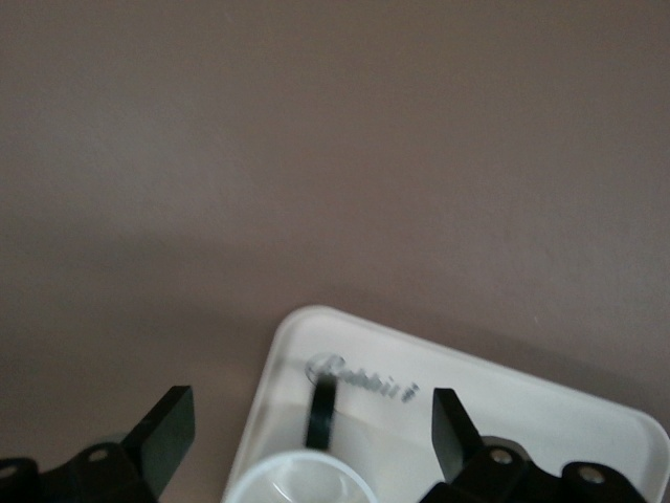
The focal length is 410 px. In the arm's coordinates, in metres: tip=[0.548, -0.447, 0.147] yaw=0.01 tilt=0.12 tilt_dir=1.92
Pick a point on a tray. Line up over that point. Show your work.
Tray: at (389, 371)
Going straight down, the gripper lands at: (333, 342)
Offset right in the image: about 0.043 m
Offset up in the image: about -0.022 m
Image right, in the arm's axes = (cos(yaw), sin(yaw)) = (cos(0.01), sin(0.01)) = (1.000, 0.010)
Image up, in the arm's axes = (-sin(yaw), cos(yaw)) = (-0.010, 1.000)
Move = offset right * image right + offset up * image up = 0.043 * (1.000, 0.010) + (-0.022) * (-0.010, 1.000) = (0.043, -0.022) m
New position = tip + move = (0.548, -0.447) + (0.043, -0.022) = (0.591, -0.469) m
Length of the move = sqrt(0.043^2 + (-0.022)^2) = 0.048 m
Lined up before moving (within 0.02 m)? 0.048 >= 0.02, so no
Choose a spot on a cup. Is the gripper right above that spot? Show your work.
Cup: at (289, 477)
Going straight down, the gripper lands at: (333, 342)
Offset right in the image: about -0.030 m
Offset up in the image: about -0.085 m
Image right, in the arm's axes = (cos(yaw), sin(yaw)) = (cos(0.01), sin(0.01)) = (1.000, 0.010)
Image up, in the arm's axes = (-sin(yaw), cos(yaw)) = (-0.010, 1.000)
Move = offset right * image right + offset up * image up = -0.030 * (1.000, 0.010) + (-0.085) * (-0.010, 1.000) = (-0.029, -0.085) m
New position = tip + move = (0.548, -0.447) + (-0.029, -0.085) = (0.519, -0.532) m
Length of the move = sqrt((-0.029)^2 + (-0.085)^2) = 0.090 m
Lined up (within 0.02 m)? 0.090 >= 0.02, so no
